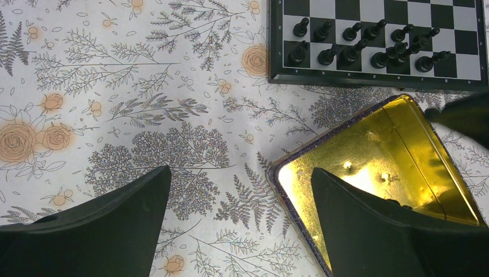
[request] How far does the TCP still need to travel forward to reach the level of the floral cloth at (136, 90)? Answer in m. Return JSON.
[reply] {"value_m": 0.141}
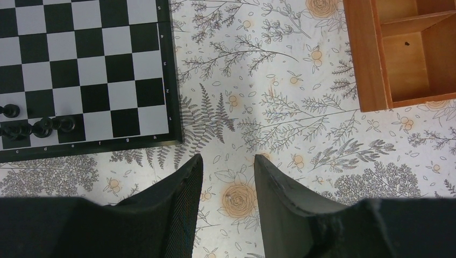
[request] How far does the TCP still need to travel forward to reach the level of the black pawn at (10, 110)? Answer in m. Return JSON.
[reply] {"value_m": 0.102}
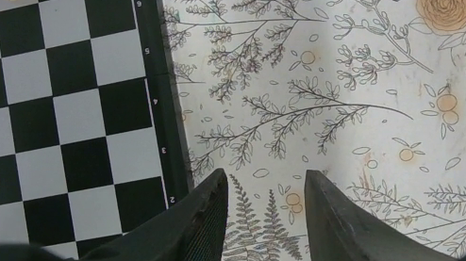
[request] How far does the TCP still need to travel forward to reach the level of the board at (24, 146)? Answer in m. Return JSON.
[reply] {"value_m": 0.081}
